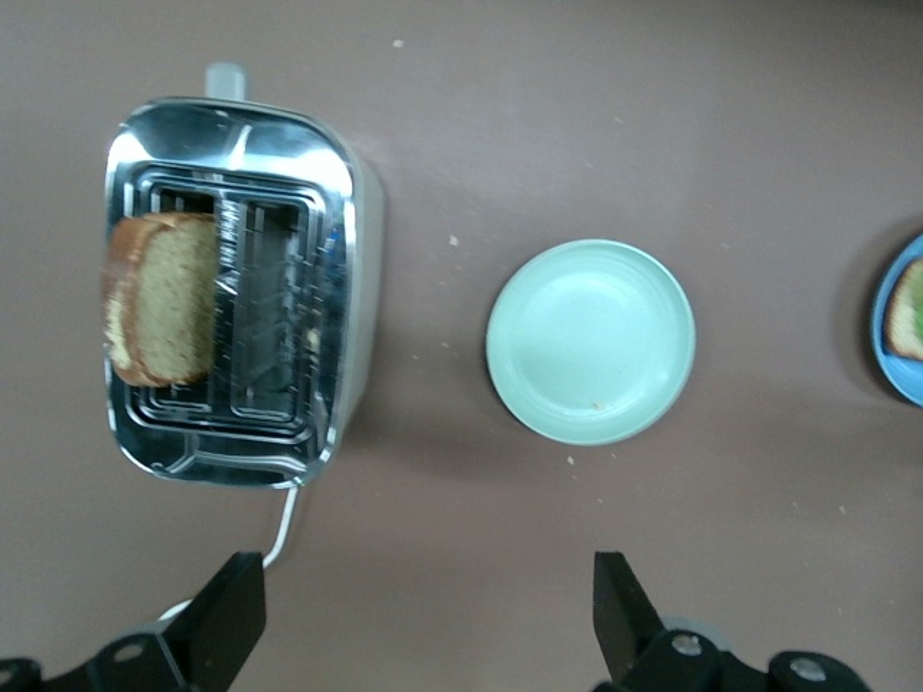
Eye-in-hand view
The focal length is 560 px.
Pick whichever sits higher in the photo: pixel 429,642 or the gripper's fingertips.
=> the gripper's fingertips
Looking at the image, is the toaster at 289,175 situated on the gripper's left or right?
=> left
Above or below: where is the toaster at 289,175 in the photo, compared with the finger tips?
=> above
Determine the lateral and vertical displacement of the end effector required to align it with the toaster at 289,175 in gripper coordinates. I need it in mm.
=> left: 96 mm; up: 153 mm
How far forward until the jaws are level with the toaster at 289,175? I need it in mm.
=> 183 mm
